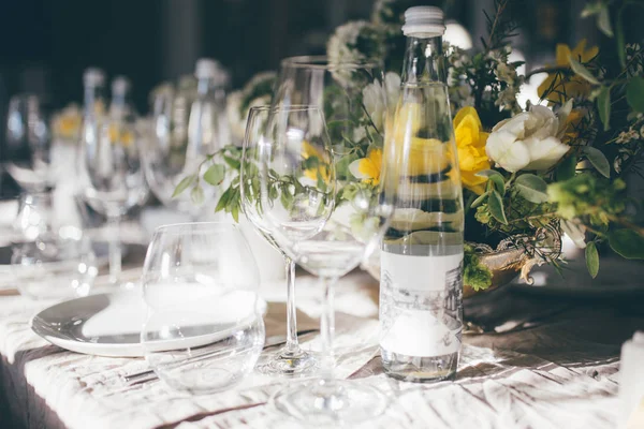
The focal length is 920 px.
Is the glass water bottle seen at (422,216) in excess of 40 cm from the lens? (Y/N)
Y
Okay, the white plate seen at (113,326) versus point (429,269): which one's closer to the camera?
point (429,269)
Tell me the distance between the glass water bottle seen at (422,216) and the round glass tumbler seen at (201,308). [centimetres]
18.4
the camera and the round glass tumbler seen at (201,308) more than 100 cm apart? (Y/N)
N
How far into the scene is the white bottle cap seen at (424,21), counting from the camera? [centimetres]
65.3
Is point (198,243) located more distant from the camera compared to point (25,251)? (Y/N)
N
